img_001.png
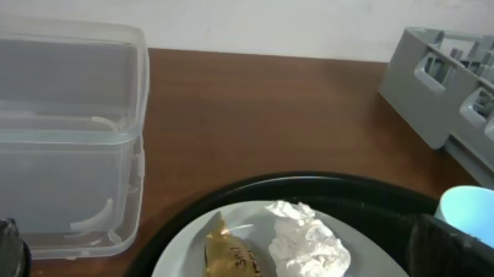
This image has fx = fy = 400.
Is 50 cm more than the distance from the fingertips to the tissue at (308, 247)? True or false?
true

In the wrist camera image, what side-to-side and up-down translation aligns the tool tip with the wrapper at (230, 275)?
About 0.9 cm right and 14.2 cm down.

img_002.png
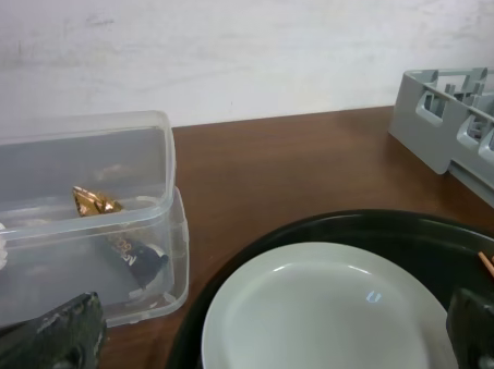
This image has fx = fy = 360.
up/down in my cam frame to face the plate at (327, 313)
It has to go down to point at the plate at (327, 313).

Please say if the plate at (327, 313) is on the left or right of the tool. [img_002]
The plate at (327, 313)? right.

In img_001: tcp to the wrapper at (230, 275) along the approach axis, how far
I'd say 10.8 cm.

